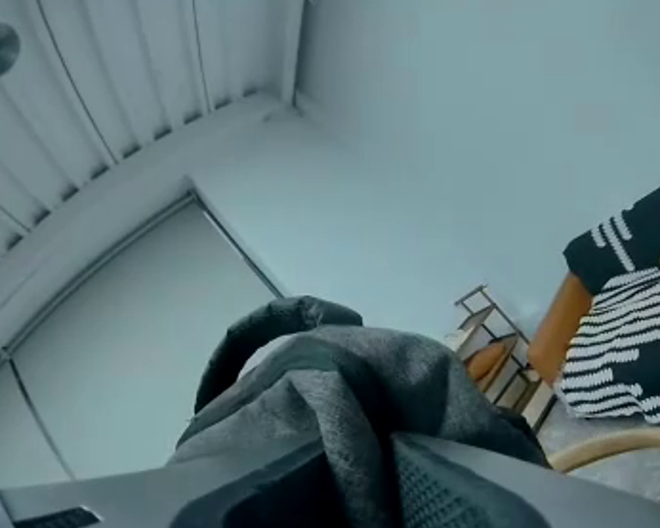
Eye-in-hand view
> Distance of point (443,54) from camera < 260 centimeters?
Yes
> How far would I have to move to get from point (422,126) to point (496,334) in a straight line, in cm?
150.9 centimeters
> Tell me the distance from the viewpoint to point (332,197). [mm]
2184 millimeters
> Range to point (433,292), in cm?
196.2 centimeters
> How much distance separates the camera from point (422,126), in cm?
174.8 centimeters
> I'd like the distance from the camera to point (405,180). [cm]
212.4 centimeters
